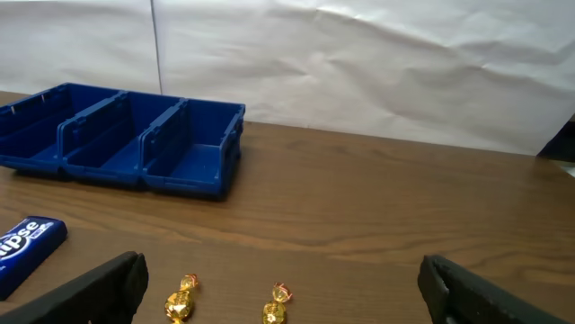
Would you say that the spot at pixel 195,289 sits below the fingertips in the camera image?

yes

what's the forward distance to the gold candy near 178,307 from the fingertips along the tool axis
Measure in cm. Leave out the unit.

8.4

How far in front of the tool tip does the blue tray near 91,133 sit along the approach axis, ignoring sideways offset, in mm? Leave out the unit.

291

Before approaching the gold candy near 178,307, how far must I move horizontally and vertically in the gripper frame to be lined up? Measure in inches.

3.6 to the left, 5.8 down

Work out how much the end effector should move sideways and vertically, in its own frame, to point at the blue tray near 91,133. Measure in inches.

10.6 to the left, 3.0 down

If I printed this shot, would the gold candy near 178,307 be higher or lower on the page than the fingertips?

lower

